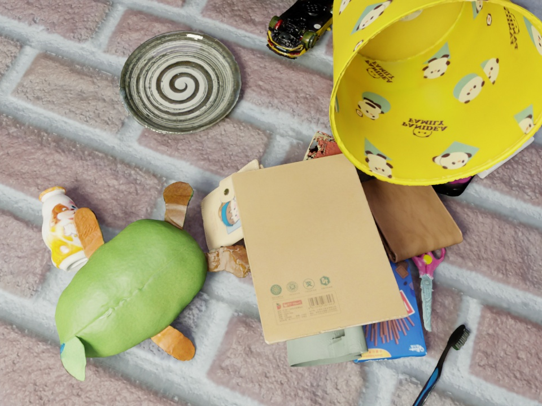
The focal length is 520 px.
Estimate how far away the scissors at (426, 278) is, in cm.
64.8
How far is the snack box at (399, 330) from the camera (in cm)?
64.7
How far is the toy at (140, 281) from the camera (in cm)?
62.2
